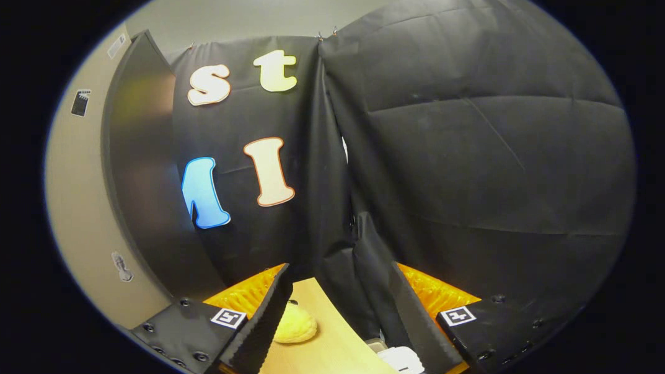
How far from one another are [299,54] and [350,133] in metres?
0.56

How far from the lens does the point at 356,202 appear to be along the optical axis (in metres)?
0.86

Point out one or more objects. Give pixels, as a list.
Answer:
- dark panel (140, 191)
- wooden table (326, 359)

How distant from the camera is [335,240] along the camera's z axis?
874mm

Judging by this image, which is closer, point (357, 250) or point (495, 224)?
point (495, 224)

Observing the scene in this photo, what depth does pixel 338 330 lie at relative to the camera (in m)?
0.49

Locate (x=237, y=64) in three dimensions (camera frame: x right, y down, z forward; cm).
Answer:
(-43.0, -61.2, 64.4)

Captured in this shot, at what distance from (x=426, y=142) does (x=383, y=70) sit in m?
0.32

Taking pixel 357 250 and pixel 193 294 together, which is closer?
pixel 193 294

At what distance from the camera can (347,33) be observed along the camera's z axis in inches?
25.41

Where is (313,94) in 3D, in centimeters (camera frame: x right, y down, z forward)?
(-9.0, -48.3, 82.3)

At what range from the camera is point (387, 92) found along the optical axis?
1.865 feet

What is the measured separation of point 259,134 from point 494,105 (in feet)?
2.65

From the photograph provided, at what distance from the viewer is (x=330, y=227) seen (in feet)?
2.85

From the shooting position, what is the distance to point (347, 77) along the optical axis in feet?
2.27

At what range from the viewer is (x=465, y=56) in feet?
1.05

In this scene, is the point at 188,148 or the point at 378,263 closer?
the point at 188,148

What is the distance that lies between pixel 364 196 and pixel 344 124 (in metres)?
0.35
